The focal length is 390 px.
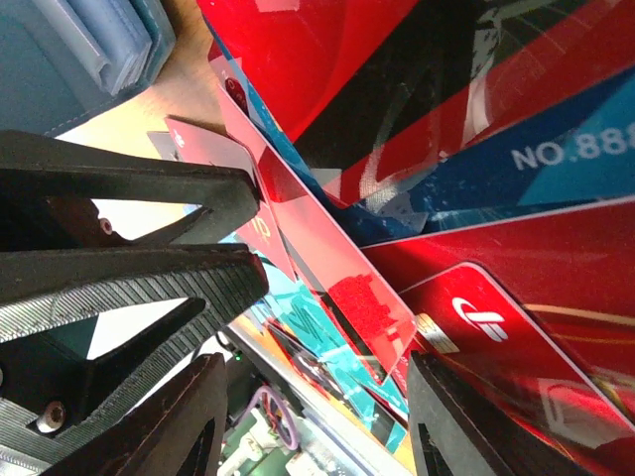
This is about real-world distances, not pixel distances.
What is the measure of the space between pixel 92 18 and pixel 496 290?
4.82 inches

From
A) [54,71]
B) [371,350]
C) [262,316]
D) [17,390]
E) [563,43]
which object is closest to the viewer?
[563,43]

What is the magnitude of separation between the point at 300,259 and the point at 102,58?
0.085 metres

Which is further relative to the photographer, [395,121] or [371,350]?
[371,350]

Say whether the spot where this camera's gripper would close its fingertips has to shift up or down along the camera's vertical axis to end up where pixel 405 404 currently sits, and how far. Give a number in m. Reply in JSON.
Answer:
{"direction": "down", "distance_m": 0.028}

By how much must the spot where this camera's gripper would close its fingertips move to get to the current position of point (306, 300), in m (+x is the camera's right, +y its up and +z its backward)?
(-0.004, 0.009, -0.055)

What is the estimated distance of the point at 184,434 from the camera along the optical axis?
7.1cm

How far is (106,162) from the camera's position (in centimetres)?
11.1

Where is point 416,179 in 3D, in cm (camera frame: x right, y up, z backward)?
(1.6, 0.9, -6.3)

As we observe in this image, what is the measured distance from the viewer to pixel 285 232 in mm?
123

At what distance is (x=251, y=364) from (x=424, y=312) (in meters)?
0.440

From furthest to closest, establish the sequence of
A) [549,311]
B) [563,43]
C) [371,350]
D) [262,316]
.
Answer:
1. [262,316]
2. [371,350]
3. [549,311]
4. [563,43]

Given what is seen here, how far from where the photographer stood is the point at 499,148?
0.158 ft

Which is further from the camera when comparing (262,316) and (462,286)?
(262,316)

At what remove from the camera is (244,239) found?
0.172 m

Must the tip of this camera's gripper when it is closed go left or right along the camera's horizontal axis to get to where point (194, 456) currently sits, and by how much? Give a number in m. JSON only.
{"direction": "left", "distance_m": 0.025}

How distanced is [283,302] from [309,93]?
13.6cm

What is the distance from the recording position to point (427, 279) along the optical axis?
0.075 m

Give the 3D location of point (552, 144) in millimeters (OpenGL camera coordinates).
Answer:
(26, 10, -43)

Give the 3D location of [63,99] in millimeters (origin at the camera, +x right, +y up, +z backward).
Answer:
(-93, 50, -144)

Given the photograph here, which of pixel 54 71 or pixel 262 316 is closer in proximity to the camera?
pixel 54 71

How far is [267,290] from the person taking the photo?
0.325 feet

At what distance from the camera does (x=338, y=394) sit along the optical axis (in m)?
0.245

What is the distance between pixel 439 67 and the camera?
4.8 centimetres

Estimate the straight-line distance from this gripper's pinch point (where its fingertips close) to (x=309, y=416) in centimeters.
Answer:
38.1

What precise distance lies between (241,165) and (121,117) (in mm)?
174

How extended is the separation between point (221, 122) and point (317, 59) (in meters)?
0.074
